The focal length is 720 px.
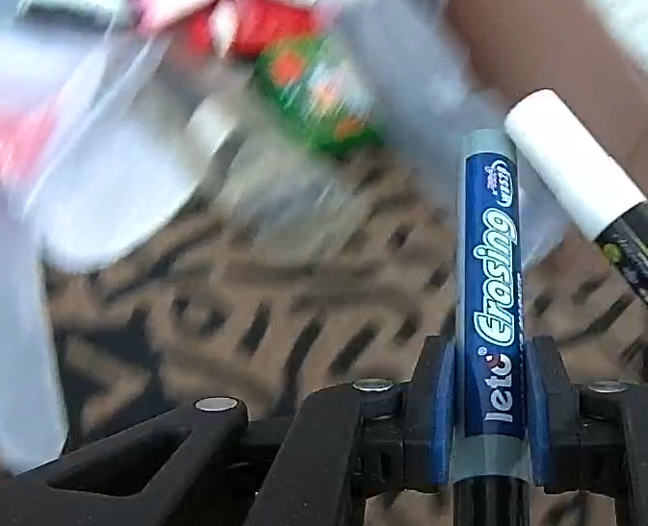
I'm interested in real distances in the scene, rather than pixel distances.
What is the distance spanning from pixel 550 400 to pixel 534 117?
97 mm

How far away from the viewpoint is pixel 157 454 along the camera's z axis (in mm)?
91

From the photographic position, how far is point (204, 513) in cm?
8.3

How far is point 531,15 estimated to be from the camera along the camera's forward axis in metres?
0.283

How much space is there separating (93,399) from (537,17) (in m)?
0.235

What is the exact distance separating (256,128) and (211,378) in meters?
0.113

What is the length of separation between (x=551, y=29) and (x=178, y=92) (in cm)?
17.4

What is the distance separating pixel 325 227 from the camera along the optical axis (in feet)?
1.016

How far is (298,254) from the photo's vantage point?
302 millimetres

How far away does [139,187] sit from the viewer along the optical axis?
31.4 centimetres

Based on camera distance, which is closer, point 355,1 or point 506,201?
point 506,201

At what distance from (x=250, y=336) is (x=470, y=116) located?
12.6 centimetres

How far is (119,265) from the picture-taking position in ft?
0.963

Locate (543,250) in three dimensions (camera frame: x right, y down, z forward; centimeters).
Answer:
(9.1, -0.5, 29.0)

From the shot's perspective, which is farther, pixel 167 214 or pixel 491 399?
pixel 167 214

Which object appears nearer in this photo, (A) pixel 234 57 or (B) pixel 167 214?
(B) pixel 167 214

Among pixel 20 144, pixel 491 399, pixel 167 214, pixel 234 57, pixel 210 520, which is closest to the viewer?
pixel 210 520

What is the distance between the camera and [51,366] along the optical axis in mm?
260

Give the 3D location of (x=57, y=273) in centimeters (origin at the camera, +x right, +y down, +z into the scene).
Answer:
(-11.3, 0.7, 28.9)

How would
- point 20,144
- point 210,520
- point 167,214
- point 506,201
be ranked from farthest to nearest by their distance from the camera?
1. point 167,214
2. point 20,144
3. point 506,201
4. point 210,520

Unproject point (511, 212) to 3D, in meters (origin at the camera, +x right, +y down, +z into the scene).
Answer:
(0.043, -0.011, 0.159)

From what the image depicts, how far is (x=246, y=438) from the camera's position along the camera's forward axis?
0.316 ft
